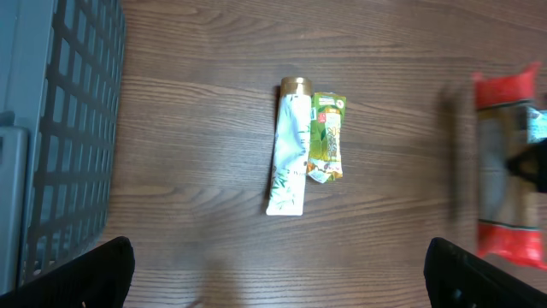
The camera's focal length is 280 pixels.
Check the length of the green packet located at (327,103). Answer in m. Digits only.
0.139
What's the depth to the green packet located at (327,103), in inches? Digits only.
17.0
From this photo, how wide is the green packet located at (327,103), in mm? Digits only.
45
